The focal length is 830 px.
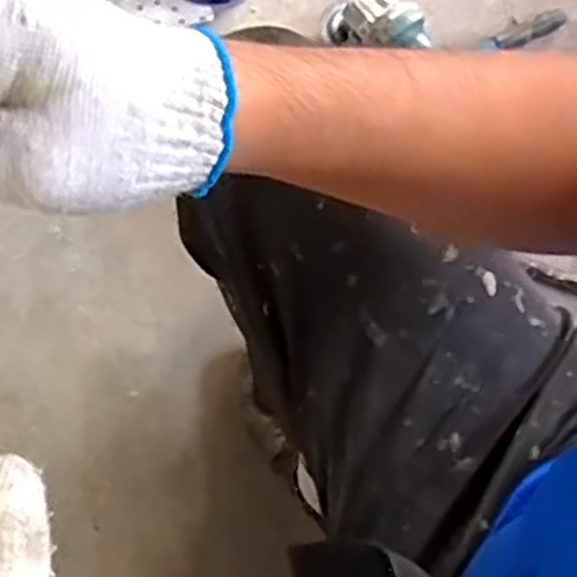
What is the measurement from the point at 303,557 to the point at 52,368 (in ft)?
1.552

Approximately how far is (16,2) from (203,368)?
2.288 feet

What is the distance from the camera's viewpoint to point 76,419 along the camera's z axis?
859mm

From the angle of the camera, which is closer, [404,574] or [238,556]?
[404,574]

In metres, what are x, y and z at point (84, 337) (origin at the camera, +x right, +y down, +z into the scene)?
(-0.226, 0.054, 0.908)

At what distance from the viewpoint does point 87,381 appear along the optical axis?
0.882 meters

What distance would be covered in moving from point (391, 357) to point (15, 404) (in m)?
0.512

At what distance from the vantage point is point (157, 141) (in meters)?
0.240

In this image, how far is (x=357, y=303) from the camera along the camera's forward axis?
49.1 centimetres

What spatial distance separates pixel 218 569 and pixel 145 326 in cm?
26.4

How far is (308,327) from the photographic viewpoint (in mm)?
507

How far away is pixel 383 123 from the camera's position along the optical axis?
0.286 m

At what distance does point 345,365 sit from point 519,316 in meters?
0.107

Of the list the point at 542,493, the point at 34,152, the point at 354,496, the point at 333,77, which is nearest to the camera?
the point at 34,152

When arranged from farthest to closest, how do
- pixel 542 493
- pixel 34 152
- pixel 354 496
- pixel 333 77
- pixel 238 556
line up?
pixel 238 556 → pixel 354 496 → pixel 542 493 → pixel 333 77 → pixel 34 152

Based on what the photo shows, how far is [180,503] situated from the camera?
853mm

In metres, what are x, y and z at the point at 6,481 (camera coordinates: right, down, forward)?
(-0.087, 0.059, 0.253)

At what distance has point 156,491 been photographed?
0.852m

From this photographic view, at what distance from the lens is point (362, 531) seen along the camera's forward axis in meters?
0.469

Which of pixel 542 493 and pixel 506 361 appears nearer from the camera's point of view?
pixel 542 493

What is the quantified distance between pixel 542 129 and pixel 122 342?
66.4cm

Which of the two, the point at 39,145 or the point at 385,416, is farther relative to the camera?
the point at 385,416

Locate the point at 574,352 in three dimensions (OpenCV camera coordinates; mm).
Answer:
(171, 37, 514)
